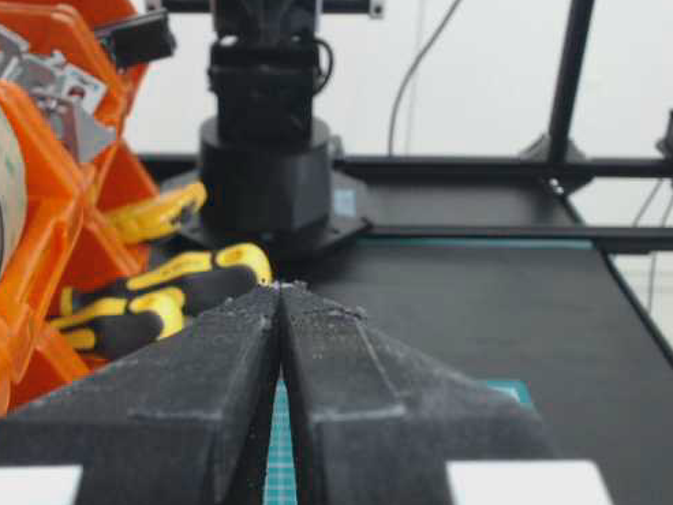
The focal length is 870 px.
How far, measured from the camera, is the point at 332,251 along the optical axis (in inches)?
35.46

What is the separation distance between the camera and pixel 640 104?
2.320m

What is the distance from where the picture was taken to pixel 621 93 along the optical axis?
229.8 cm

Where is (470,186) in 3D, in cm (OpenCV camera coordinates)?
(17.4, -8.6, 114.1)

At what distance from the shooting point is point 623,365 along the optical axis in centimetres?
75.6

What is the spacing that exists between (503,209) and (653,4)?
137.1 cm

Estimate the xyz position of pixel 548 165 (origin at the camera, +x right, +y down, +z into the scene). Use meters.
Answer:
(0.286, -0.117, 1.193)

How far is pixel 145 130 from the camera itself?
7.062 feet

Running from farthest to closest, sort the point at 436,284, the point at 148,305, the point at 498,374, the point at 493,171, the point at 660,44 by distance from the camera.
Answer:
the point at 660,44 → the point at 493,171 → the point at 436,284 → the point at 498,374 → the point at 148,305

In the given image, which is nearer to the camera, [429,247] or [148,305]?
[148,305]

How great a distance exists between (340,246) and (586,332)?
0.850 feet

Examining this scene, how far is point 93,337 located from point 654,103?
219.2cm

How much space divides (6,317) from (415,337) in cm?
56.0

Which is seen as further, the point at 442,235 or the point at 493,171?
the point at 493,171

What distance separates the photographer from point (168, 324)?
1.272ft

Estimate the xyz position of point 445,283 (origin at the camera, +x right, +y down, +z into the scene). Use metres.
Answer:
(0.108, 0.031, 0.870)

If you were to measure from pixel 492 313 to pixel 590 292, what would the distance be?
0.393 ft

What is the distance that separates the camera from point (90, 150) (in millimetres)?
352

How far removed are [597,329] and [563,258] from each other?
0.147 metres

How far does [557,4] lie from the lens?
2204 millimetres

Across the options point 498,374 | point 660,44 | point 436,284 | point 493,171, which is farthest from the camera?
point 660,44

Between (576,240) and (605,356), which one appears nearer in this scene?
(605,356)

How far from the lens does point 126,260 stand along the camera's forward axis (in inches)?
18.28
